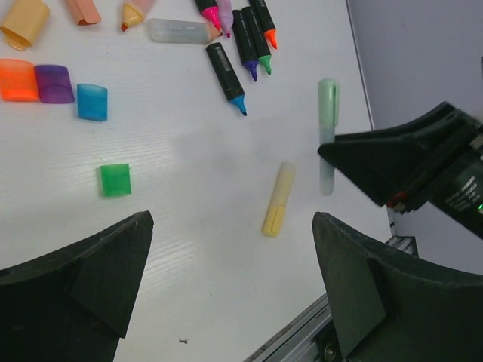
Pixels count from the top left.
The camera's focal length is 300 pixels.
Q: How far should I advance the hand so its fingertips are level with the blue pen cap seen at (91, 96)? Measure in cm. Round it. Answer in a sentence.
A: The gripper's remaining advance to be level with the blue pen cap seen at (91, 96) is 16 cm.
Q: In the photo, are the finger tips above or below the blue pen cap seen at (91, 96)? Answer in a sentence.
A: The finger tips appear below the blue pen cap seen at (91, 96) in the photo.
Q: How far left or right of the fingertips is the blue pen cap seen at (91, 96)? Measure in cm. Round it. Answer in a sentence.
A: The lateral shift required before the jaws line up with the blue pen cap seen at (91, 96) is 14 cm to the left.
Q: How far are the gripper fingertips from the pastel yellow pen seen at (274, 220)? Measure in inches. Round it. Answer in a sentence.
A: Right now, the pastel yellow pen seen at (274, 220) is 11 in from the gripper tips.
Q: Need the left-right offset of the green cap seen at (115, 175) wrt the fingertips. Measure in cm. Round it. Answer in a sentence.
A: To line the gripper up with the green cap seen at (115, 175), it needs to move 12 cm to the left.
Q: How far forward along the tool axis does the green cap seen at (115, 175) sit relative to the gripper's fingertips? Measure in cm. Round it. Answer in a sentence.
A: Along the tool axis, the green cap seen at (115, 175) sits beyond the tool tip by 10 cm.
